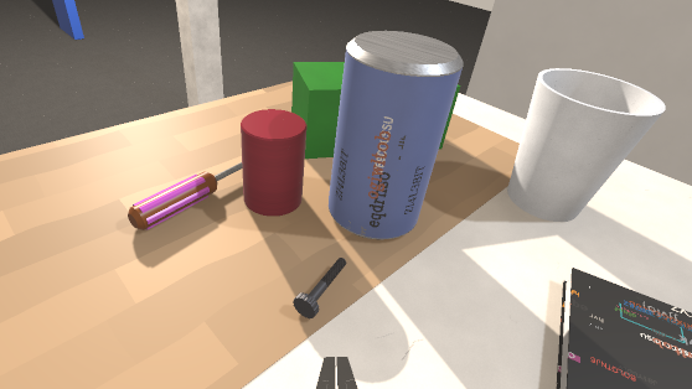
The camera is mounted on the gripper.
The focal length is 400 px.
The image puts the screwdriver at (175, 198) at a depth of 26 centimetres.
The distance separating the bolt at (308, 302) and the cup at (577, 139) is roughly 20 centimetres.
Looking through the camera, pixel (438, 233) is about 29 centimetres away.
